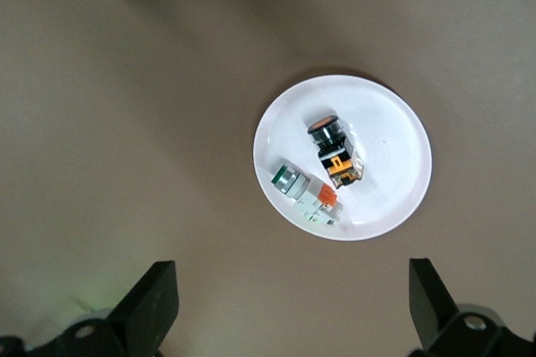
1. Give me the width of the white plate, please.
Options: 14.8 inches | 3.5 inches | 1.7 inches | 7.2 inches
7.2 inches
2. How far into the scene is the white plate, counting from the camera?
Options: 101.5 inches | 15.6 inches | 29.2 inches | 54.4 inches
15.6 inches
